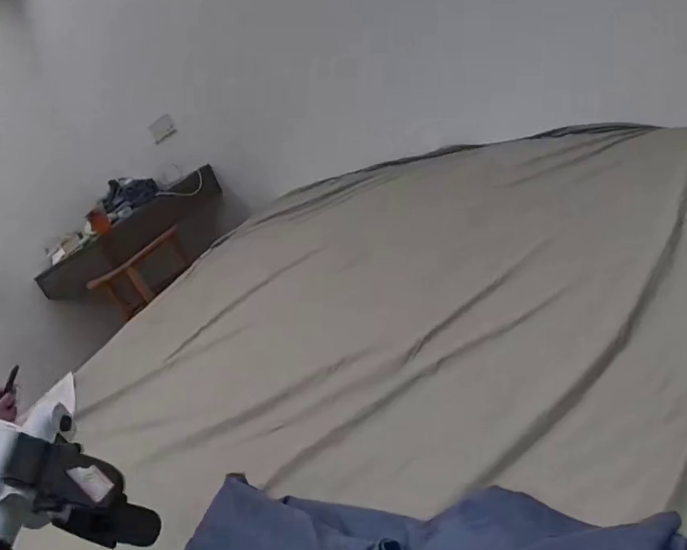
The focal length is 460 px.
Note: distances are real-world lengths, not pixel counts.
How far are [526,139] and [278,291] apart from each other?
0.848 m

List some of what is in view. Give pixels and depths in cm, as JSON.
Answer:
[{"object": "small wall table", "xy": [130, 237], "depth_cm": 165.5}]

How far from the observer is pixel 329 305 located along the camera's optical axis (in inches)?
30.21

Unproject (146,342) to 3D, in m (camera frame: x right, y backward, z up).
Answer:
(-0.472, -1.053, -0.137)

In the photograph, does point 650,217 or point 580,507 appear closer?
point 580,507

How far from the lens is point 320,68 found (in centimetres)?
149.9

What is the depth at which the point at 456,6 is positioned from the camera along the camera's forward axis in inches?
46.70

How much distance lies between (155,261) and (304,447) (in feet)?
4.939

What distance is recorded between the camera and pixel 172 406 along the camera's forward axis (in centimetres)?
70.7

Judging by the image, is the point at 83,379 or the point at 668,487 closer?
the point at 668,487

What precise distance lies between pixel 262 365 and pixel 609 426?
19.53 inches

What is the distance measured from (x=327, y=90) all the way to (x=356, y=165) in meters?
0.280

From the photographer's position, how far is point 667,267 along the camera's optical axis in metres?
0.481

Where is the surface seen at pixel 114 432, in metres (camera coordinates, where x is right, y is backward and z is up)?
(-0.415, -0.735, -0.246)

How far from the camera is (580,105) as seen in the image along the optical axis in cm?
115.3

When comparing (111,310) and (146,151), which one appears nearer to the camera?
(146,151)

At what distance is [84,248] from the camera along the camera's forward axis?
5.467 feet

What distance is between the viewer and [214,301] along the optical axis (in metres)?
1.062
